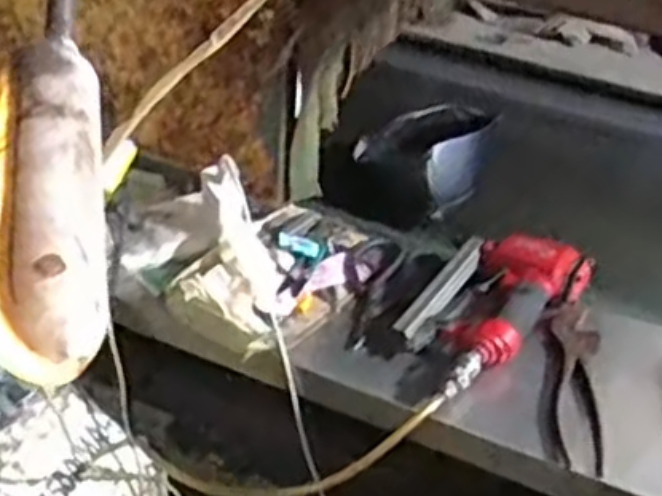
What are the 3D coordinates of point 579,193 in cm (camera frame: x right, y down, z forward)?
(33.8, -7.3, 132.9)

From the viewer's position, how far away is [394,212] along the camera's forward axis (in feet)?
3.67

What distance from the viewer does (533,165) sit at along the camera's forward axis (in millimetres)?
1332

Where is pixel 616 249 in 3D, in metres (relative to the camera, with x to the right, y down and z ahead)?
(0.391, 0.003, 1.340)

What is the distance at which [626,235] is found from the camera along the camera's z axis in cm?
132.5

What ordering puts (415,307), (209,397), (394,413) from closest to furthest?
1. (394,413)
2. (415,307)
3. (209,397)

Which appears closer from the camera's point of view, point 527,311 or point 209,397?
point 527,311

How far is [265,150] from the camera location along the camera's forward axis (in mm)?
1053

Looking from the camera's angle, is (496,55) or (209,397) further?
(209,397)

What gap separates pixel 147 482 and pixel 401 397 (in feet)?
1.00

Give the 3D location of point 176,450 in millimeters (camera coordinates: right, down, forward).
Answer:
(-243, 319, 1474)

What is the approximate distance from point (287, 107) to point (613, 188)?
0.52m

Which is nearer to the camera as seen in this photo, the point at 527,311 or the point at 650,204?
the point at 527,311

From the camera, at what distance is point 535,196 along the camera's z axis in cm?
134.7

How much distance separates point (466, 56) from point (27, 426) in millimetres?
759

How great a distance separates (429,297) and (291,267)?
0.15 m

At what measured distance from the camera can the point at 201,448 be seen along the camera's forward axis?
1.48 metres

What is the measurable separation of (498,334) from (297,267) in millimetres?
225

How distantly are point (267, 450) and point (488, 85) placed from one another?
2.141 ft

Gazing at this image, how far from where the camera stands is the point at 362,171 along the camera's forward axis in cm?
112.2

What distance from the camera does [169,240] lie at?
1.01m

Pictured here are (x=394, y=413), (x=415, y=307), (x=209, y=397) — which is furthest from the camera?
(x=209, y=397)

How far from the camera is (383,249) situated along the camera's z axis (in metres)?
1.06
